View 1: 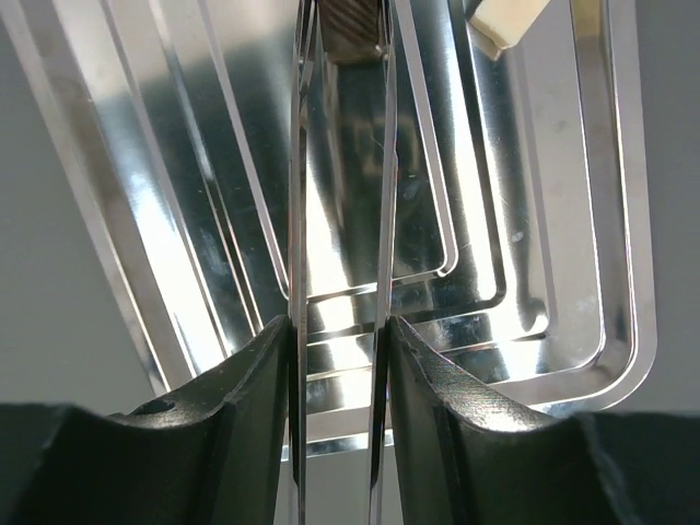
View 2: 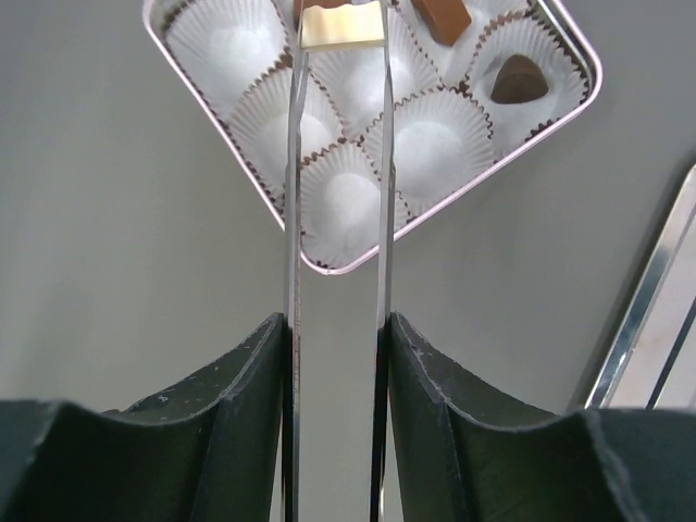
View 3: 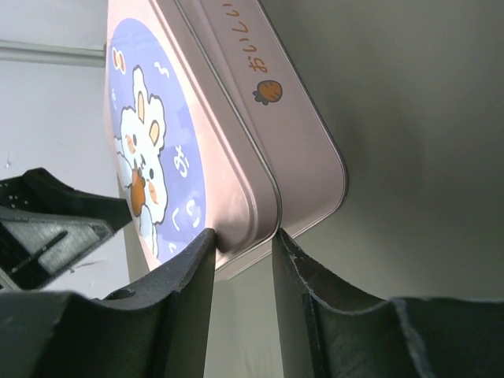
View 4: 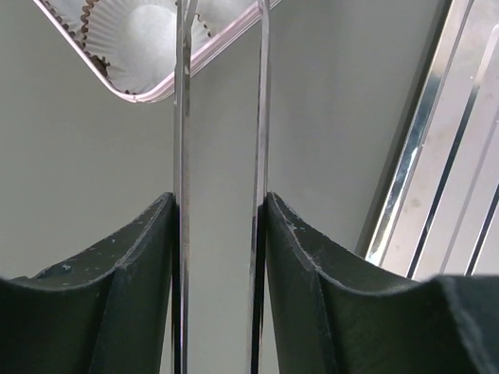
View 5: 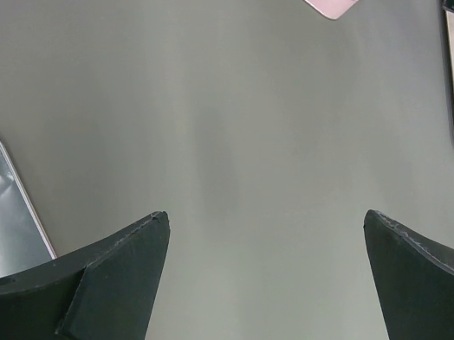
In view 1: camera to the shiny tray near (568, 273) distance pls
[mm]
208 mm
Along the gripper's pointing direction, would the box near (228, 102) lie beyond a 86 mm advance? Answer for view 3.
no
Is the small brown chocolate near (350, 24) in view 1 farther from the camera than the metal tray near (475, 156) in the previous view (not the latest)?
no
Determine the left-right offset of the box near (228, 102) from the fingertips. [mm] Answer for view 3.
6 mm left
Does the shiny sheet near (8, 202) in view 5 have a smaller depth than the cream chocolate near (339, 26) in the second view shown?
no
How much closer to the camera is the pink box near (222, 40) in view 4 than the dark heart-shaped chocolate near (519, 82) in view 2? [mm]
37 mm
